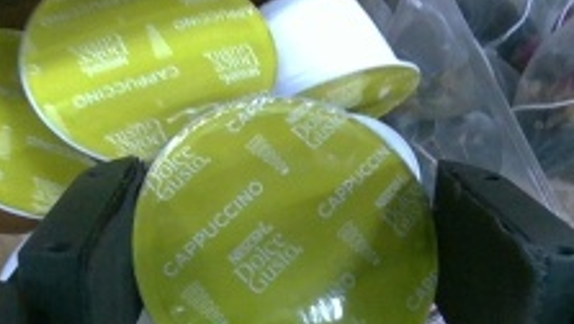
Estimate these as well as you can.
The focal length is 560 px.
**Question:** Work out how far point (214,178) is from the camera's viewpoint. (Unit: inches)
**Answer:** 3.3 inches

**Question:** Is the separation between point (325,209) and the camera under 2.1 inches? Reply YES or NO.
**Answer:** NO

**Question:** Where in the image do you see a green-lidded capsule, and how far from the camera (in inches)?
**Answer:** (284,248), 3.3 inches

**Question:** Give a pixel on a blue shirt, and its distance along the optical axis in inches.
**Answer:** Not in frame

